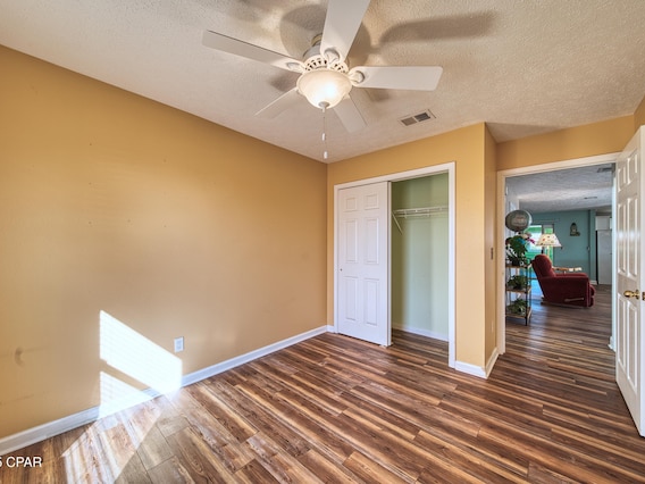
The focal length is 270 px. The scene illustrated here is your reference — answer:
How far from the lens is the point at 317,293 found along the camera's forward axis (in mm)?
3864

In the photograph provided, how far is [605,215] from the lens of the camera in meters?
8.43

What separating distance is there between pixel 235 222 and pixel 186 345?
127 cm

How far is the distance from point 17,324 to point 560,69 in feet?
12.8

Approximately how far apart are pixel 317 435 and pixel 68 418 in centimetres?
173

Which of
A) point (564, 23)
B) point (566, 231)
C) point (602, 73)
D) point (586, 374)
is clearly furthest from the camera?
point (566, 231)

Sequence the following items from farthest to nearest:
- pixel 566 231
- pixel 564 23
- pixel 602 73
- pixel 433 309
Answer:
pixel 566 231, pixel 433 309, pixel 602 73, pixel 564 23

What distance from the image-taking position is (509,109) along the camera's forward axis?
7.63 feet

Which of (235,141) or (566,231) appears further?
(566,231)

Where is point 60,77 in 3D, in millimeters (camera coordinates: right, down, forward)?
(-1811, -1134, 1882)

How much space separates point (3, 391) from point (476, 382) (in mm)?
3541

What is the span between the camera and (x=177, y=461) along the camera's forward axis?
1640 mm

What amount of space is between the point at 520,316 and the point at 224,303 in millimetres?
4612

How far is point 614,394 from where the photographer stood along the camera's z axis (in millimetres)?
2287

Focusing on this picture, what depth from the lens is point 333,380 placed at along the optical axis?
102 inches

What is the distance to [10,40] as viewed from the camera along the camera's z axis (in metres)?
1.64

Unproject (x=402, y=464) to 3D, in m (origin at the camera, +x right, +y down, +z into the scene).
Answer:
(0.48, 1.32, 1.60)

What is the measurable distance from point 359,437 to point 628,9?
283 centimetres

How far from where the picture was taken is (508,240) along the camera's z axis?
455 cm

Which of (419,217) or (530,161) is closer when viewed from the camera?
(530,161)

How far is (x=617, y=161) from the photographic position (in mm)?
2413

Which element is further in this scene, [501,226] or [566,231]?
[566,231]

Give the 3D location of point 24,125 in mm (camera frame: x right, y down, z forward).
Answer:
(-1927, -752, 1761)
